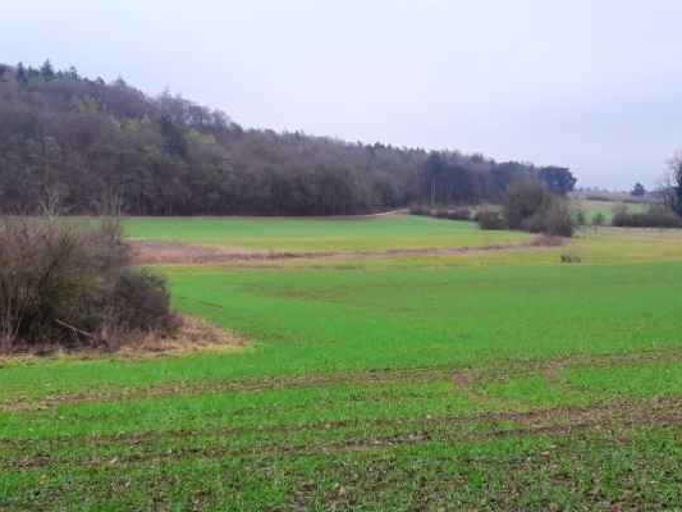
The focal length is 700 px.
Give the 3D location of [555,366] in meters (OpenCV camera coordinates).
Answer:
(5.22, 2.69, 16.97)

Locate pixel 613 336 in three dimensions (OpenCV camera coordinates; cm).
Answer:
(901, 264, 2310)

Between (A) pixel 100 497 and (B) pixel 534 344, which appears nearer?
(A) pixel 100 497

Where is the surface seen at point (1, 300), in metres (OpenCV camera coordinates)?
(-10.57, 1.38, 21.77)

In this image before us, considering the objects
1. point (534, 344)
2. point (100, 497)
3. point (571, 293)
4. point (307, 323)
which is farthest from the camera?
point (571, 293)

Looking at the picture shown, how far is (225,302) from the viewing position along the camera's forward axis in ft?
121

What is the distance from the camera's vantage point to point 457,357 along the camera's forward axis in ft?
60.8

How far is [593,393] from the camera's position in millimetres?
13426

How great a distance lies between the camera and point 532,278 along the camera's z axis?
52.3 m

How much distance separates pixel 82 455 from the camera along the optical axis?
9177 mm

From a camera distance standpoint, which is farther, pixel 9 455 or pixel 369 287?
pixel 369 287

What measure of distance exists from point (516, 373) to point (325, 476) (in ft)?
29.4

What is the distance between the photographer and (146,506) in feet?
24.0

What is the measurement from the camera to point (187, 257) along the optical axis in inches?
2706

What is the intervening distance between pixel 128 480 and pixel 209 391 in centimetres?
611

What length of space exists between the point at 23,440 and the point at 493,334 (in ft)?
56.5

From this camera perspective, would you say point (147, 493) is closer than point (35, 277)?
Yes

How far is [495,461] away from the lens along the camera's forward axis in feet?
28.7

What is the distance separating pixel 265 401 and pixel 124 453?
3829 mm

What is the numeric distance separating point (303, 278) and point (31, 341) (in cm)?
3148

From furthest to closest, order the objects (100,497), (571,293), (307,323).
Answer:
(571,293) → (307,323) → (100,497)

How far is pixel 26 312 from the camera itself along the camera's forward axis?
2219 cm

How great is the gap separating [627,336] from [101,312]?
17.5 m
